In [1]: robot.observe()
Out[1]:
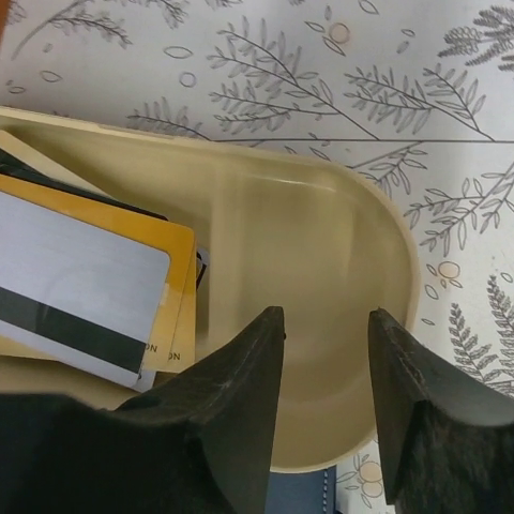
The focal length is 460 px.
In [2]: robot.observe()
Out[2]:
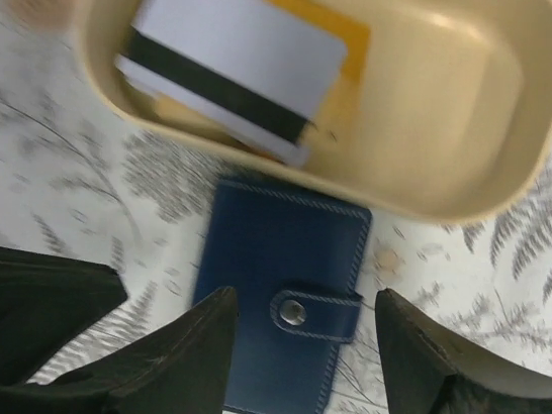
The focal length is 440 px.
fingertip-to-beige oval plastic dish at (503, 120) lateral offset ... right: 3.6 inches
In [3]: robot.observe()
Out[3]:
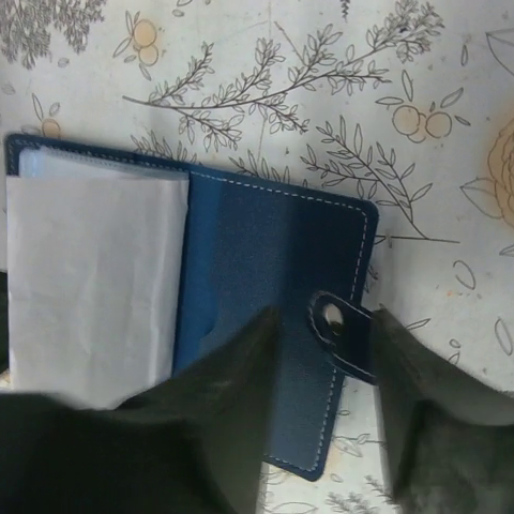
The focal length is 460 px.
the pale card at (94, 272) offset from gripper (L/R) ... left: 3.1 inches
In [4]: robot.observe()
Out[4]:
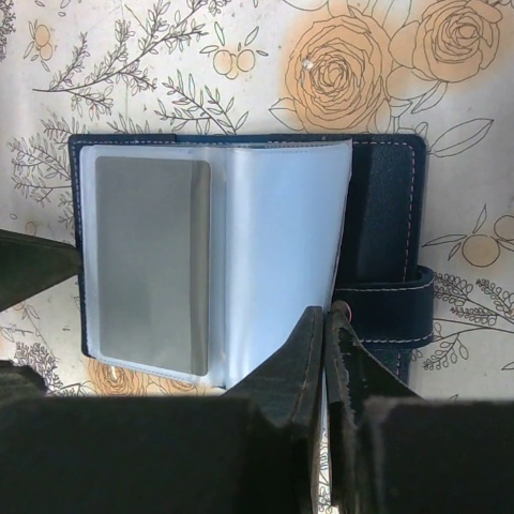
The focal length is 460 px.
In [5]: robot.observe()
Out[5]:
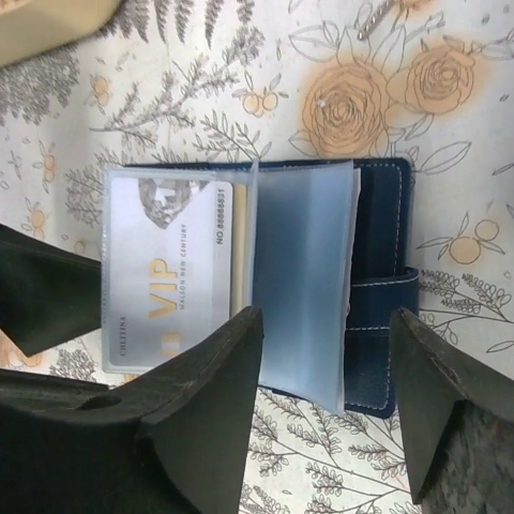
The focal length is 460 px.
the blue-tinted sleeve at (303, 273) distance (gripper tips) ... 1.7 inches
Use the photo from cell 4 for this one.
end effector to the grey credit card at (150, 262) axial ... 1.5 inches
